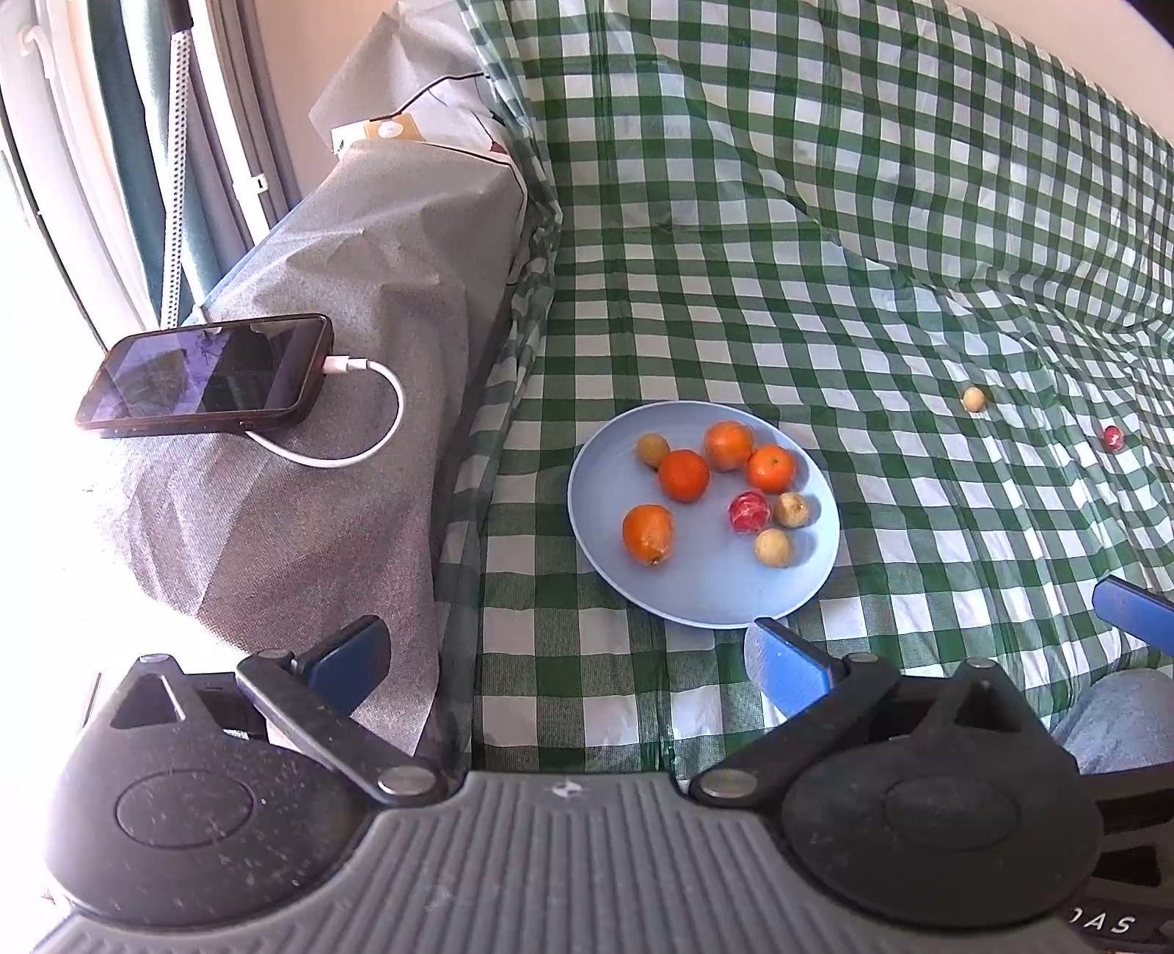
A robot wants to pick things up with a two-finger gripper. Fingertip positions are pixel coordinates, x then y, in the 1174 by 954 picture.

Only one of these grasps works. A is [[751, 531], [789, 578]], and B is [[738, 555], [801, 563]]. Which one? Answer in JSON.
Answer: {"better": "B", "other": "blocked"}

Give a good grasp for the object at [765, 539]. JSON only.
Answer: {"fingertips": [[740, 556], [798, 553]]}

